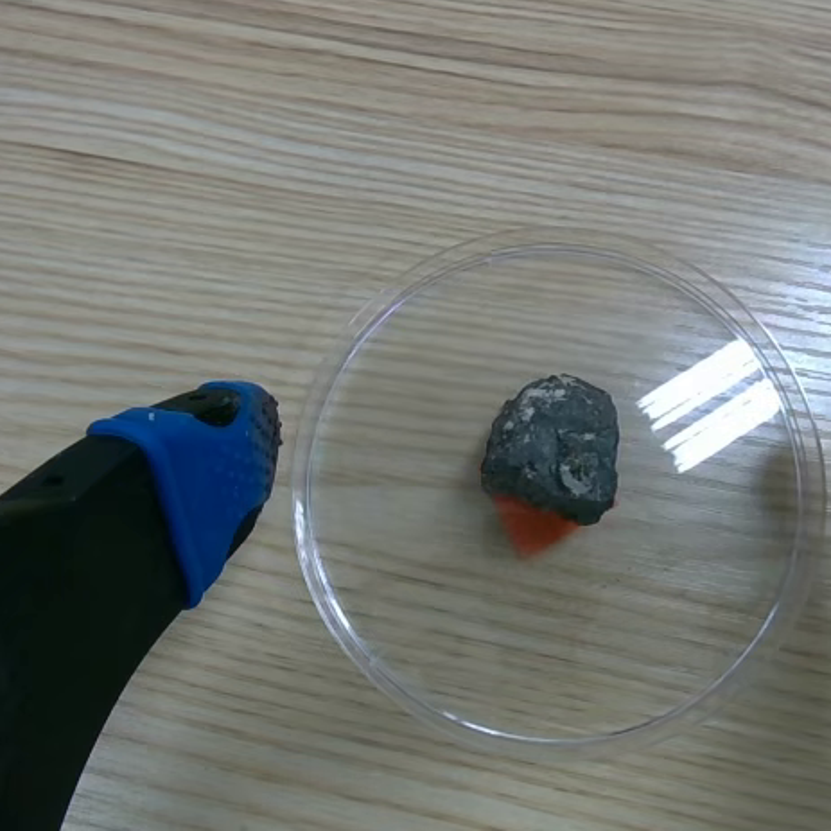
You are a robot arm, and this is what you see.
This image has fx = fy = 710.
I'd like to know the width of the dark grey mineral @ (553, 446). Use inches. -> It's about 0.9 in across.
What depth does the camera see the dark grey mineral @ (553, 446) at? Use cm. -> I'd estimate 12.0 cm.
